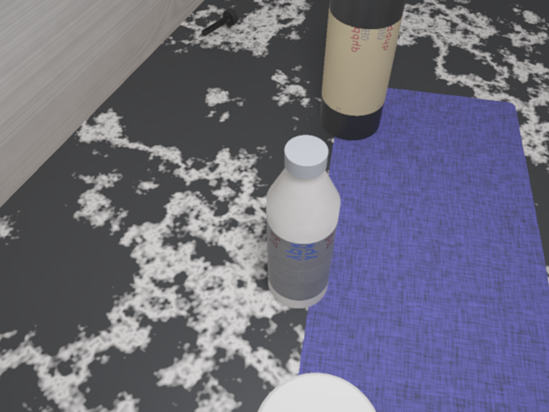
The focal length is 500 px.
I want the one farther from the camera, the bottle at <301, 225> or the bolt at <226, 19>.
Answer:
bolt
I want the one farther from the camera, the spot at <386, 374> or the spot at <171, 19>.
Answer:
spot at <171, 19>
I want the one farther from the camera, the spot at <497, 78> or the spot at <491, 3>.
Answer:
spot at <491, 3>
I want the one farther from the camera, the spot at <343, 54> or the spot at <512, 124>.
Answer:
spot at <512, 124>
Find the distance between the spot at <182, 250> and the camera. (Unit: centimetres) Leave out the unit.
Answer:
50.7
